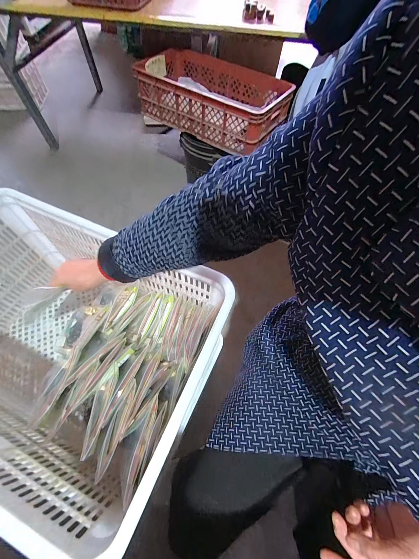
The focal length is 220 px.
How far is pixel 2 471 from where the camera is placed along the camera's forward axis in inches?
12.45

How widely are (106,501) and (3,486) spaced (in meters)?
0.160

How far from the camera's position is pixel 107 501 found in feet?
1.226

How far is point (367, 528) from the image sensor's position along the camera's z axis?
10.83 inches

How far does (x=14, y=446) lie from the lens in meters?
0.385

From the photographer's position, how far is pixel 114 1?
3.068 feet

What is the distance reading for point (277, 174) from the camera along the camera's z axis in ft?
0.676

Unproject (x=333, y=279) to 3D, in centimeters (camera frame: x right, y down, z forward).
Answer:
(9.5, 0.0, 17.2)

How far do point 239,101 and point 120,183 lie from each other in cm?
95.1

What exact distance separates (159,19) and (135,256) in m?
1.227

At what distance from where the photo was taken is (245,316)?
94.4 centimetres

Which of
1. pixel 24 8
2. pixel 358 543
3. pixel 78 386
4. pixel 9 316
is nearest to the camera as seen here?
pixel 358 543

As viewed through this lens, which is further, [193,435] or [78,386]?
[193,435]

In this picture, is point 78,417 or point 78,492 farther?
point 78,417

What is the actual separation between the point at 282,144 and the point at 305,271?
11.5cm

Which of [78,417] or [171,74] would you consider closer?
[78,417]

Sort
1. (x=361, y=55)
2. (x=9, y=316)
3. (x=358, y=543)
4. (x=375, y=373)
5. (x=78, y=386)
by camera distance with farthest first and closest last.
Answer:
(x=9, y=316)
(x=78, y=386)
(x=358, y=543)
(x=375, y=373)
(x=361, y=55)

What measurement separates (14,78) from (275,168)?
1868 mm

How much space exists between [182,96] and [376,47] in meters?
1.000

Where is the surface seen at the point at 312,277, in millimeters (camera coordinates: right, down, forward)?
(86, -2, 186)

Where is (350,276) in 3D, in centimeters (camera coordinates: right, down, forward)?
(10.4, -0.3, 16.6)

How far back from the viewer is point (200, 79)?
1.086 metres

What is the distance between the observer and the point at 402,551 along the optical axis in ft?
0.765
